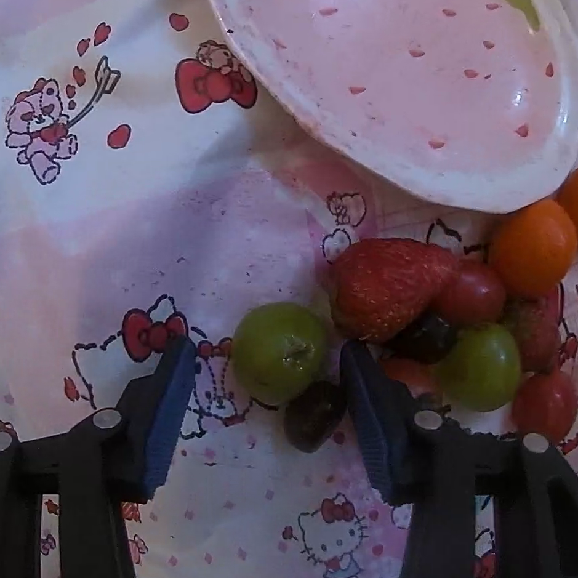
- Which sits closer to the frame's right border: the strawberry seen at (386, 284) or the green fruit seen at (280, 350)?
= the strawberry
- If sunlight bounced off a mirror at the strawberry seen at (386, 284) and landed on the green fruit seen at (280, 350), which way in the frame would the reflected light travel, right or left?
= left
